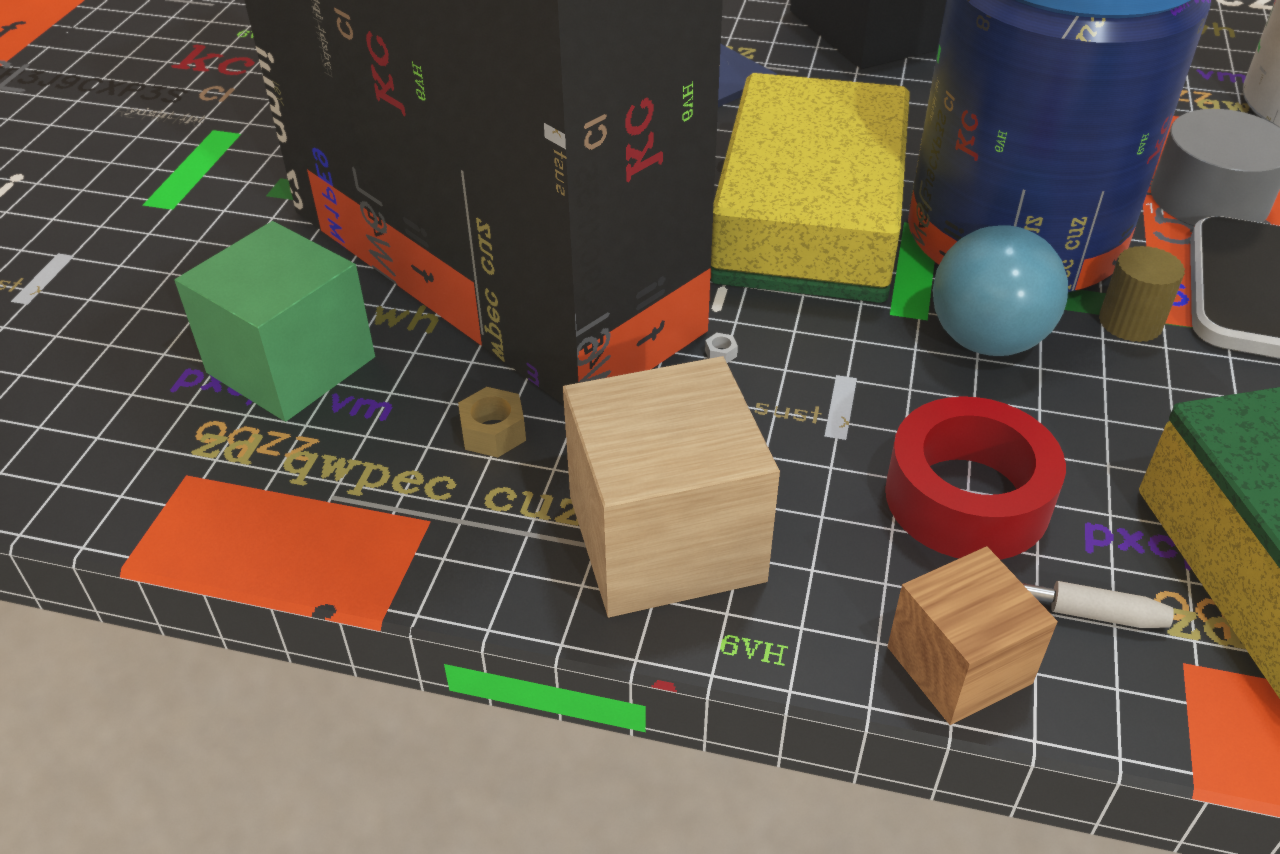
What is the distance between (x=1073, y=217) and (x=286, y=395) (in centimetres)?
26.3

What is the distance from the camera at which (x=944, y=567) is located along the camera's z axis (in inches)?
12.21

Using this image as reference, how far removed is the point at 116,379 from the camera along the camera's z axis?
0.40 meters

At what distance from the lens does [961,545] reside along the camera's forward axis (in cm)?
34.3

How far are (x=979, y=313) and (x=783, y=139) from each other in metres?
0.11

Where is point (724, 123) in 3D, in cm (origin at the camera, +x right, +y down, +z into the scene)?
(3.6, -13.0, 51.8)

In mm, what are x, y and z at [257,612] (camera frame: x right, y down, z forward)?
(-108, 52, 341)

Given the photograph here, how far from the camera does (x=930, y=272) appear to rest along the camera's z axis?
0.44 m

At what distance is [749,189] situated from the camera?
42.4 cm

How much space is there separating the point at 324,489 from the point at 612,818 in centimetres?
75.8

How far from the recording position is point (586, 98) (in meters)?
0.32

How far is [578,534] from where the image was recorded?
0.35 m

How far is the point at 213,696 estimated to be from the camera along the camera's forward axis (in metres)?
1.14

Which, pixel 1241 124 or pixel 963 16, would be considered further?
pixel 1241 124

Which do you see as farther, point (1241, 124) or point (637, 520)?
point (1241, 124)

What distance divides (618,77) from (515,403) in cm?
10.9

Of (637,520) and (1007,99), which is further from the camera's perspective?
(1007,99)
